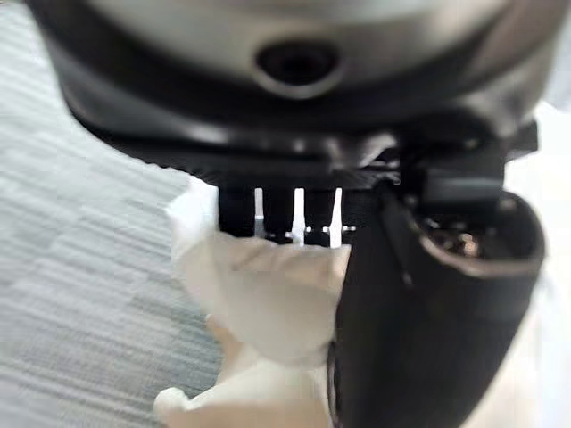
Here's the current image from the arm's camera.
Is the quilt at (268, 294) out past 0.053 meters from the camera?
A. No B. Yes
Answer: B
Depth estimate for the spot at pixel (62, 276), please.
A. 1.00 meters B. 0.61 meters
Answer: B
Is the spot at pixel (106, 339) nearer than 0.27 meters to the camera or not?
A. No B. Yes
Answer: A
Given 1.4 meters, is the spot at pixel (36, 265) nearer the camera than that?
A. No B. Yes
Answer: B
Do you think the spot at pixel (80, 407) or the spot at pixel (50, 219) is closer to the camera?
A. the spot at pixel (80, 407) B. the spot at pixel (50, 219)
Answer: A
Estimate how far from the lens the spot at pixel (354, 301) is.
A. 0.11 meters B. 0.06 meters
Answer: B
From where this photo was taken, how far away is the spot at pixel (373, 182)?
A. 0.07 meters B. 0.12 meters C. 0.22 meters
Answer: A
